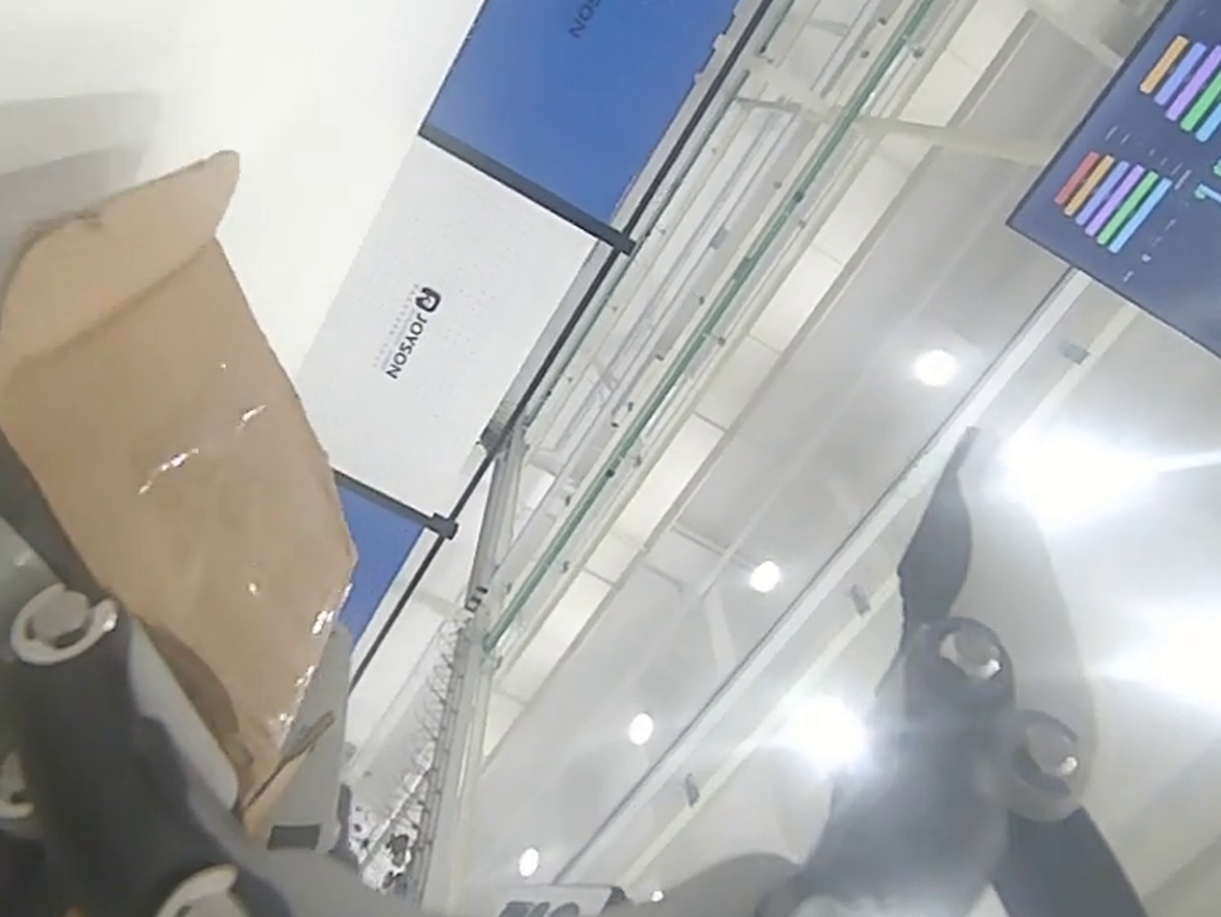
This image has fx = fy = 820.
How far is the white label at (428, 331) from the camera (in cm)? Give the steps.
Real span: about 134.5 cm
Edge pixels: (350, 474), (507, 187)
Span in the image = sqrt((507 - 350)^2 + (474 - 187)^2) = 327 px
Distance = focal length * real span / span in the image = 820 * 134.5 / 327 = 337.3 cm
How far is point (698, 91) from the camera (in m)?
2.883
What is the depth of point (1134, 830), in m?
4.009
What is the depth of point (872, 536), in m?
4.455
